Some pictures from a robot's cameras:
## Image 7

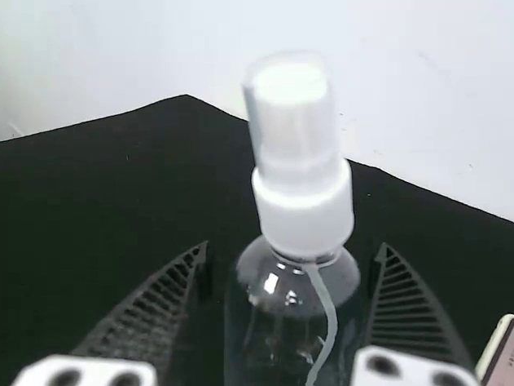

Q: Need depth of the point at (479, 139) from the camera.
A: Somewhere near 0.316 meters.
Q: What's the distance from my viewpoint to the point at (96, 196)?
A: 0.283 meters.
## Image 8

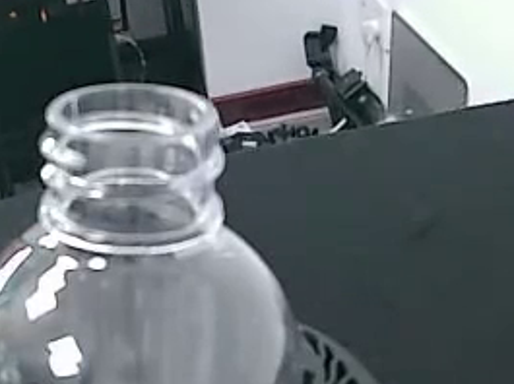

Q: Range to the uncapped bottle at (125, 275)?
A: Looks like 0.108 meters.
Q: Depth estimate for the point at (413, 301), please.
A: I'd estimate 0.361 meters.
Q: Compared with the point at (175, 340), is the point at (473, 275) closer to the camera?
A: No.
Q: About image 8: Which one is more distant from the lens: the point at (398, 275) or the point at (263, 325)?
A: The point at (398, 275) is further.
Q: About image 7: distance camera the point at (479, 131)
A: Around 0.313 meters.
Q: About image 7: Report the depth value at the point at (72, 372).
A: 0.073 meters or so.
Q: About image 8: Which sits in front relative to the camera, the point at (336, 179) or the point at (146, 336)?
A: The point at (146, 336) is the nearer one.
